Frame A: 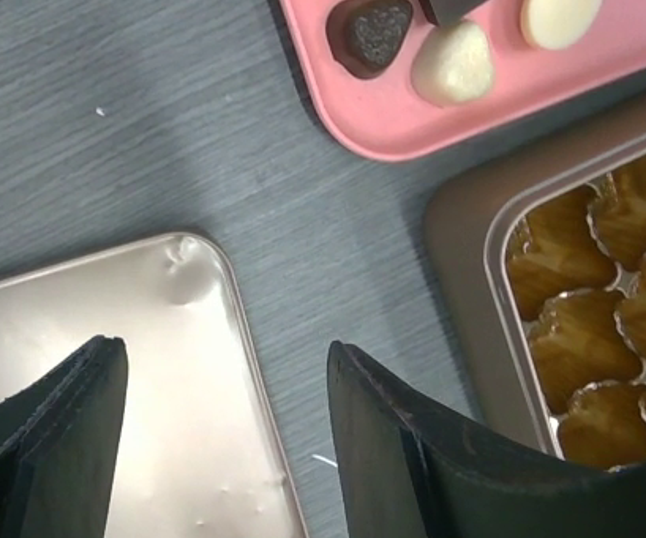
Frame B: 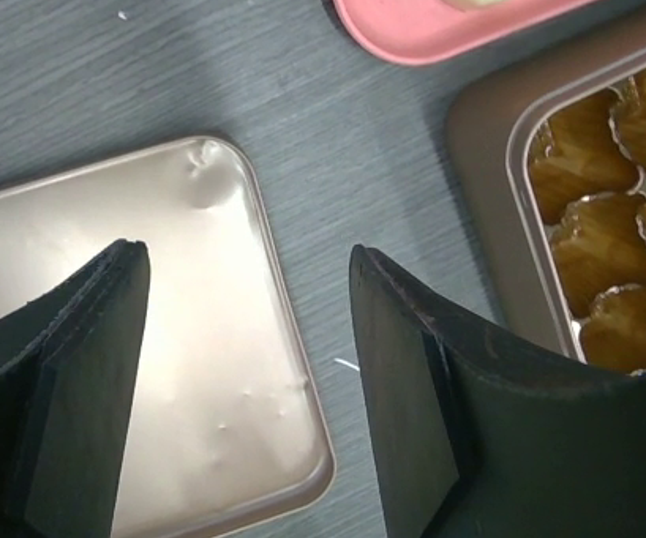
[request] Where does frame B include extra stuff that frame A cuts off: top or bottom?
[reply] Bottom.
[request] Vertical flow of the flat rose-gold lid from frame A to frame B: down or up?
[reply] Up.
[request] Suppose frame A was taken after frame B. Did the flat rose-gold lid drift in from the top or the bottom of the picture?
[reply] The top.
